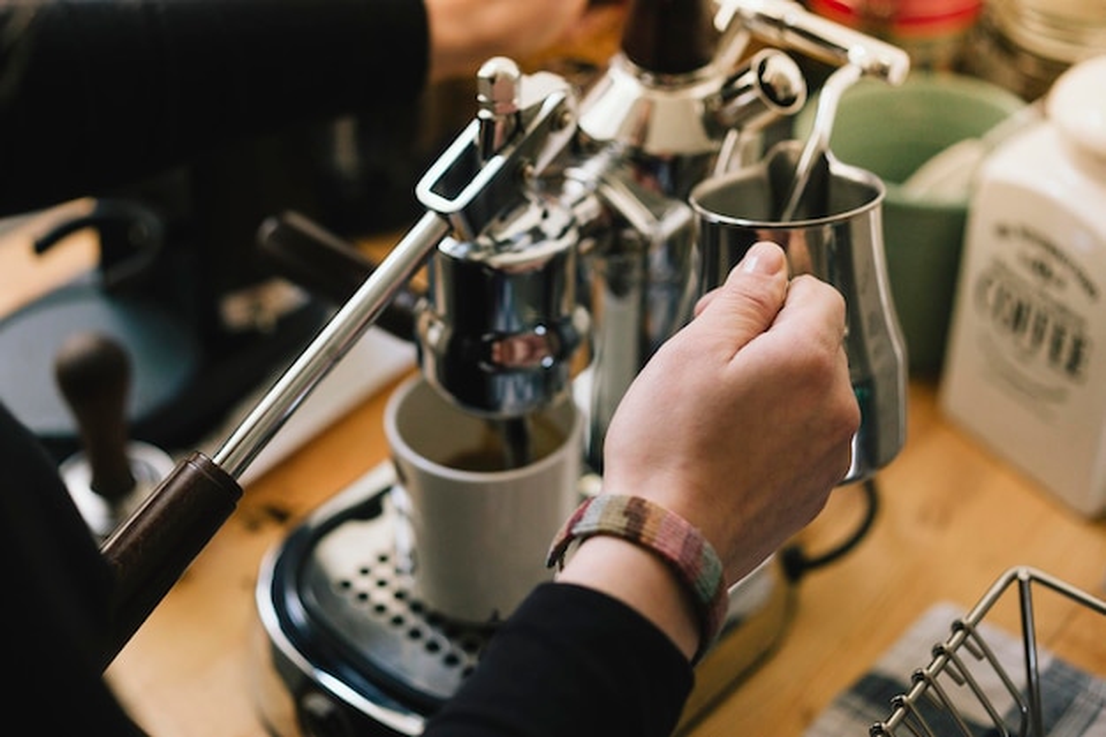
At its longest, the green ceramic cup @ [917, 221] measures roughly 149mm.
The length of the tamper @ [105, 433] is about 85mm.
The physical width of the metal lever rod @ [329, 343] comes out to 10mm.
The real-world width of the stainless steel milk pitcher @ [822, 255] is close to 66mm.
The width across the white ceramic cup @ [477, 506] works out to 72mm.
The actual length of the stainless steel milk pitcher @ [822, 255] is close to 111mm.
